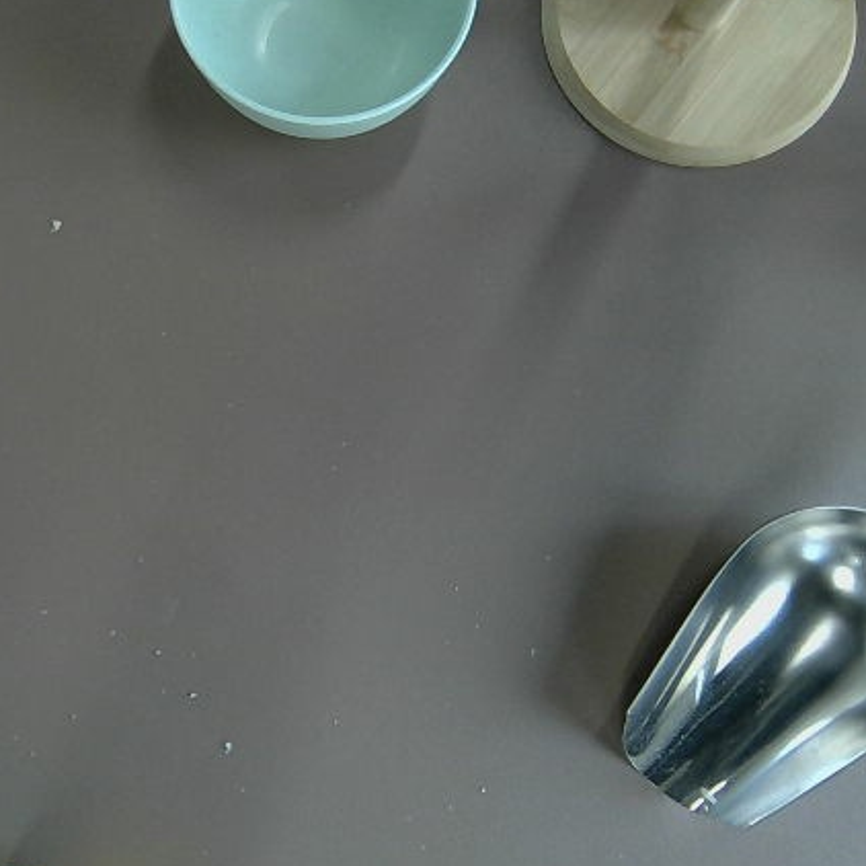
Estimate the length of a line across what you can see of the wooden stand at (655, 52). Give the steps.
True size ≈ 14.5 cm
Edges: (546, 52), (852, 52)
Size in the image = 852 - 546 = 306 px
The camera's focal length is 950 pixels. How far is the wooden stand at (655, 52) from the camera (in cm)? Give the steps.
Depth = focal length · true size / size in the image = 950 · 14.5 / 306 = 45.0 cm
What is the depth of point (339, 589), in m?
0.429
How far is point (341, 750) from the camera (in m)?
0.419
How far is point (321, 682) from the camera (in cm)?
42.3
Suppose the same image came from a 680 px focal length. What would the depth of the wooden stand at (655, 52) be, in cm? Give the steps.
Depth = focal length · true size / size in the image = 680 · 14.5 / 306 = 32.2 cm
